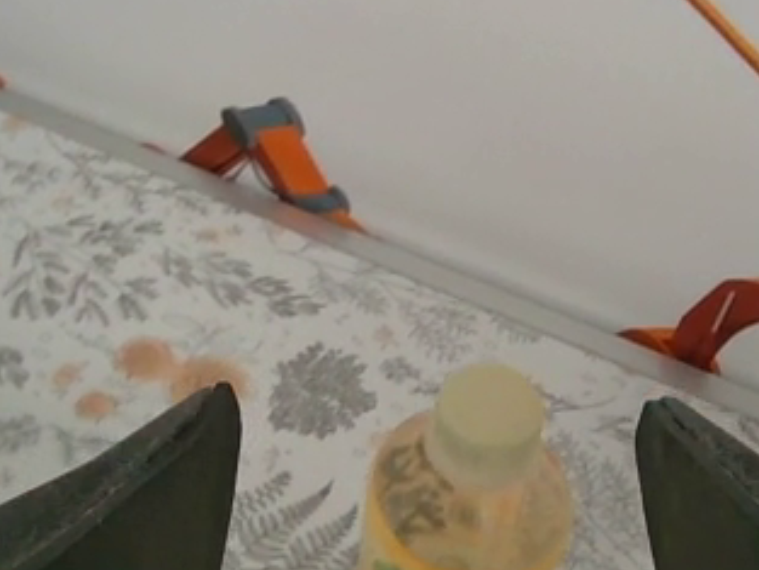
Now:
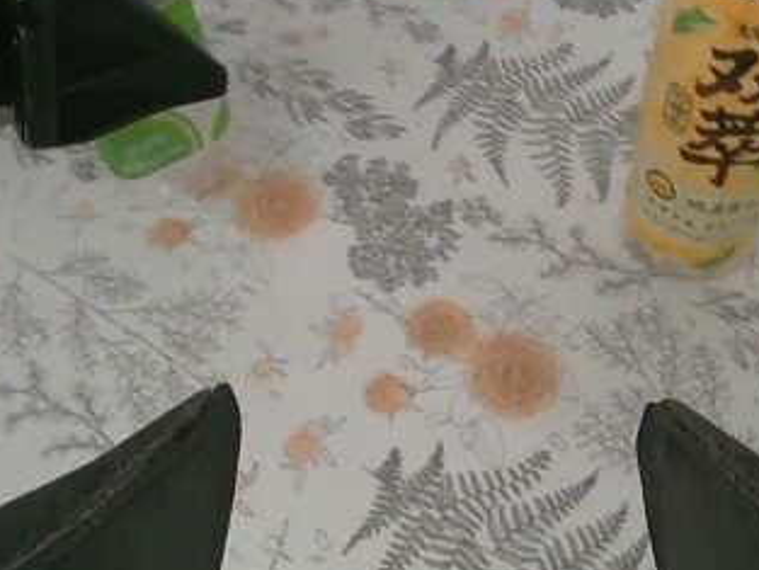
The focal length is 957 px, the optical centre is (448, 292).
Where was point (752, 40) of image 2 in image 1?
out of view
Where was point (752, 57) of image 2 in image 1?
out of view
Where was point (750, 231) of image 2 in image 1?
out of view
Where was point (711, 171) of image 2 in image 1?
out of view
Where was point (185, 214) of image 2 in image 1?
out of view
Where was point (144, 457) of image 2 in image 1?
on the gripper
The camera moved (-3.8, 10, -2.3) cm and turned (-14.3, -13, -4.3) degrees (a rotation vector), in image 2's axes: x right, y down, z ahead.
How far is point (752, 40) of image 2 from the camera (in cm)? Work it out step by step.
In image 1: out of view, so can't triangulate
Depth by eye ~ 30.5 cm
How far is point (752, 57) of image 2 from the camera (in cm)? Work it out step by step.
In image 1: out of view, so can't triangulate
Depth by eye ~ 31.0 cm
